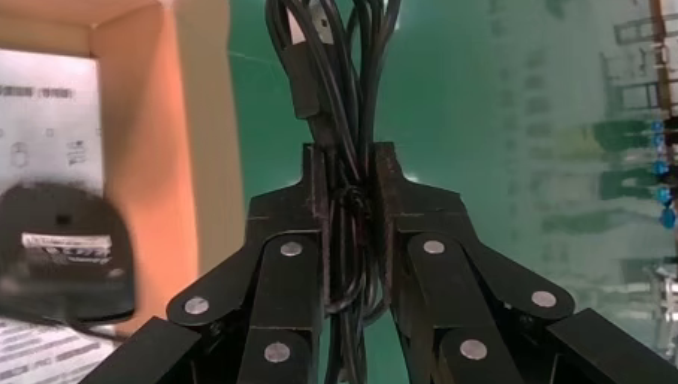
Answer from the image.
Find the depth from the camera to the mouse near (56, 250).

approximately 28.3 cm

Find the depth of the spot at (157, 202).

approximately 32.2 cm

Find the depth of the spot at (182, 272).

approximately 31.9 cm

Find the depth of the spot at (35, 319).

approximately 28.0 cm

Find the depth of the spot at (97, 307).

approximately 29.8 cm

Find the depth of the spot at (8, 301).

approximately 26.8 cm

